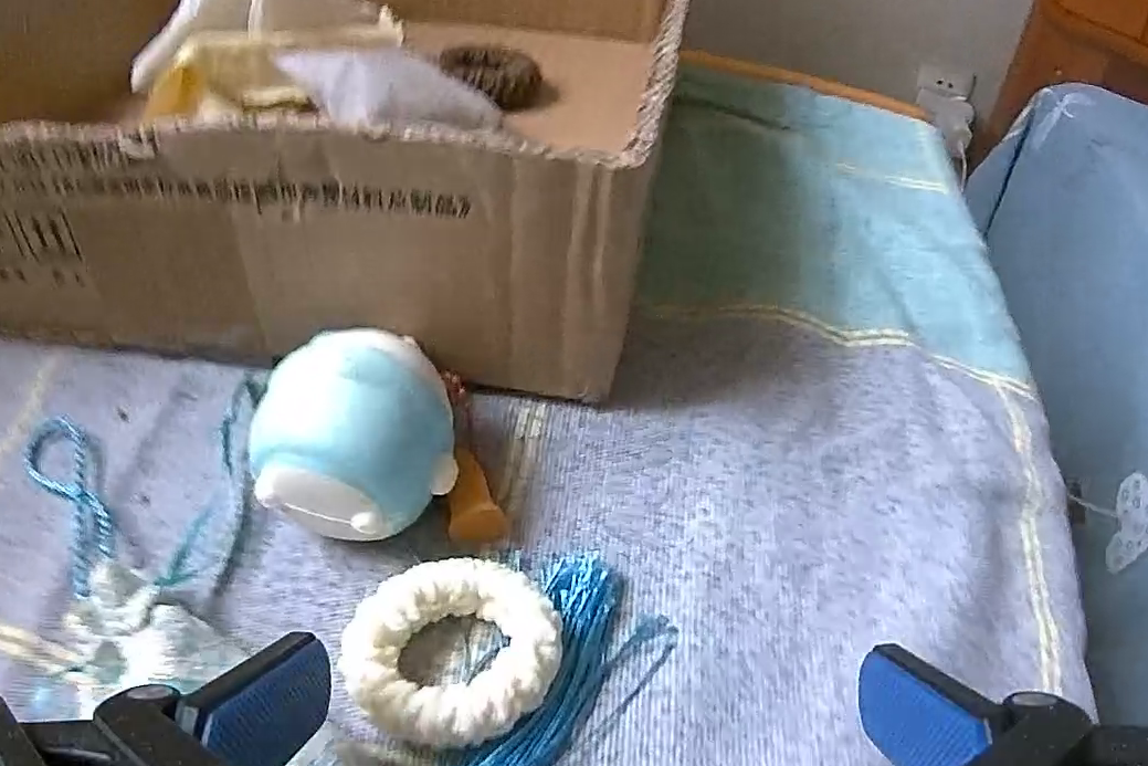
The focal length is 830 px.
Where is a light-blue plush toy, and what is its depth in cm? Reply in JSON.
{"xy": [351, 428], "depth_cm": 16.7}
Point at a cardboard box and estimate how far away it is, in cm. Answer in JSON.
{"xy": [32, 208], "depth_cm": 18.4}
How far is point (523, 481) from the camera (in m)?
0.211
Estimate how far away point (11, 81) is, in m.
0.236
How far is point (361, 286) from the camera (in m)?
0.197
